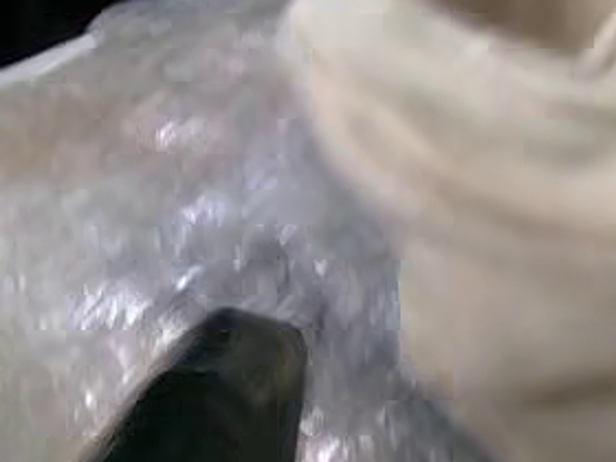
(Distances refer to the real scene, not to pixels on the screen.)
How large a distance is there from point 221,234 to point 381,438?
58mm

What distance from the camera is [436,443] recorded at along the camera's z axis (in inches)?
5.82

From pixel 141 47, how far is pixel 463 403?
0.146m

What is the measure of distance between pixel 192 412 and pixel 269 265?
0.103 meters

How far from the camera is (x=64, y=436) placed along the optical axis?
8.04 inches

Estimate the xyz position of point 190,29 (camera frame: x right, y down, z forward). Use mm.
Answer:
(-31, -54, 251)

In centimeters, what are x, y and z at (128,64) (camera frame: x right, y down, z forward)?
(-4.5, -4.2, 24.1)

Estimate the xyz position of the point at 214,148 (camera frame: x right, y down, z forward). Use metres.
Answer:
(-0.020, -0.018, 0.205)

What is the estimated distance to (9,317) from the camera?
21.6cm

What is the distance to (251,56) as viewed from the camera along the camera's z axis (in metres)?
0.231

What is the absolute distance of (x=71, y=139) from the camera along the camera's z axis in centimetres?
22.3

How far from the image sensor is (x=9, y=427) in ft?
0.718

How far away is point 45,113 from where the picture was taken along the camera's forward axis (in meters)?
0.234

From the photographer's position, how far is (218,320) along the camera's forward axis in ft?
0.349

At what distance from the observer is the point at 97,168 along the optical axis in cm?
21.4
